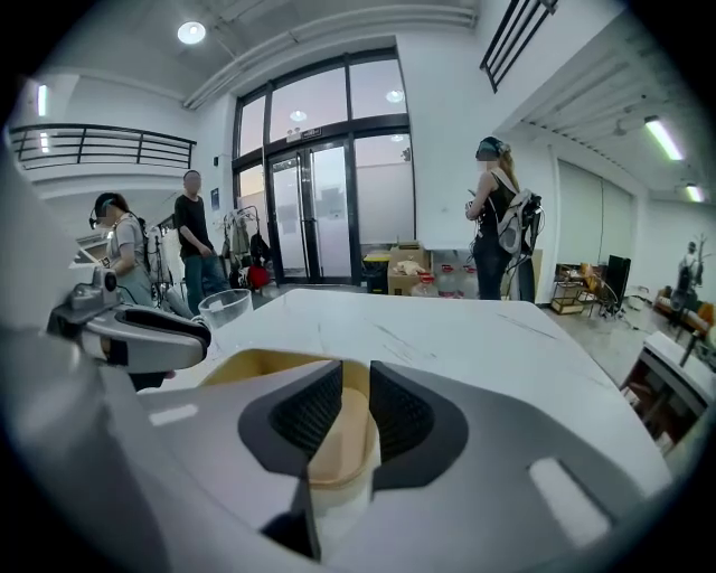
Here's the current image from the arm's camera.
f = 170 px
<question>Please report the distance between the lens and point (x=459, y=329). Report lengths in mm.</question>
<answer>265 millimeters.</answer>
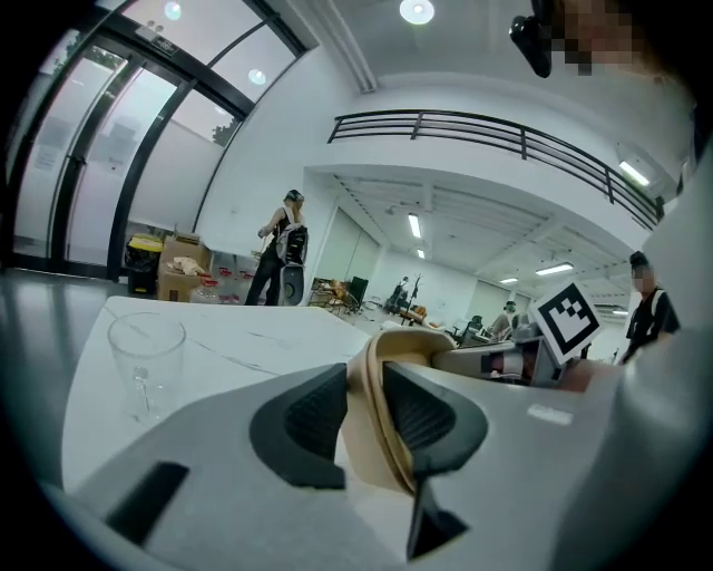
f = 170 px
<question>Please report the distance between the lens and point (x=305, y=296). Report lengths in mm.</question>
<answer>3540 millimeters.</answer>
